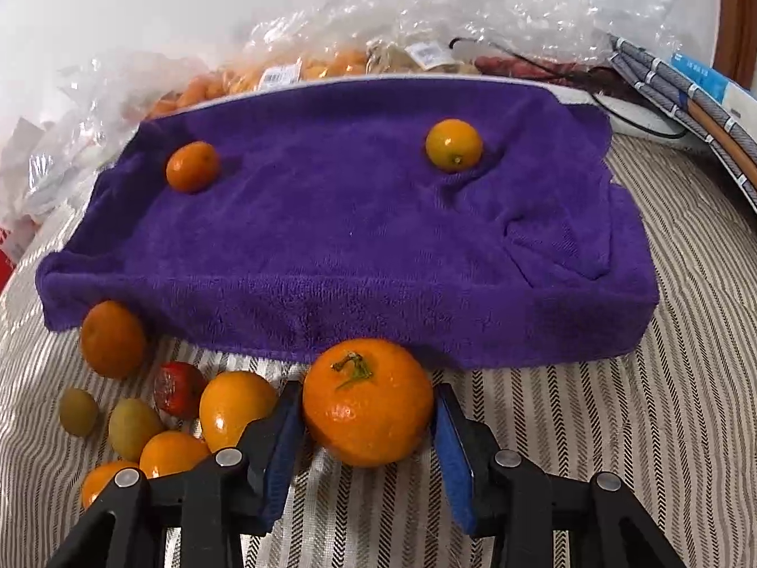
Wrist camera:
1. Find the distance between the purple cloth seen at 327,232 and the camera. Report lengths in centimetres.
18.1 centimetres.
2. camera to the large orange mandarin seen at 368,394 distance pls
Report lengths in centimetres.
9.5 centimetres.
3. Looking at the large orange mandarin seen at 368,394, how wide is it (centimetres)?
4.0 centimetres.
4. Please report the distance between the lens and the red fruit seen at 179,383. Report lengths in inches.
4.9 inches.
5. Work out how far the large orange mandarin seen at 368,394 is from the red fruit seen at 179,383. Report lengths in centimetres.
8.1 centimetres.
